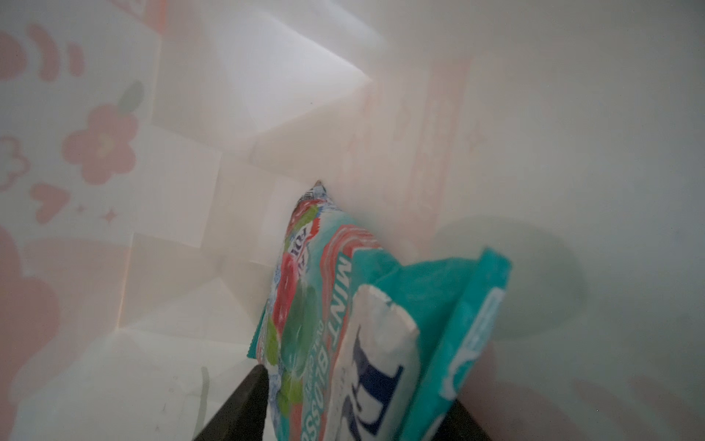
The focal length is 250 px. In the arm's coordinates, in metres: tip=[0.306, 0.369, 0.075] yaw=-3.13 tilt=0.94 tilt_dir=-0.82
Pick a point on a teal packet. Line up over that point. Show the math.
Teal packet: pixel (317, 305)
Where the gripper would land: (336, 379)
Gap right in the image ≈ -0.009 m
Gap up in the image ≈ 0.025 m
Image right, in the arm's axes = (cos(yaw), sin(yaw)) = (cos(-3.13), sin(-3.13)) = (-1.000, -0.012)
Image up, in the arm's axes = (-sin(yaw), cos(yaw)) = (0.012, -1.000)
Move = gap right × image right + gap up × image up = -0.009 × (-1.000, -0.012) + 0.025 × (0.012, -1.000) = (0.009, -0.025) m
New position = tip + move = (0.306, 0.369) + (0.009, -0.025) = (0.315, 0.344) m
Length of the move = √(0.009² + (-0.025)²) = 0.027 m
Lined up already (within 0.02 m)? 0.027 ≥ 0.02, so no
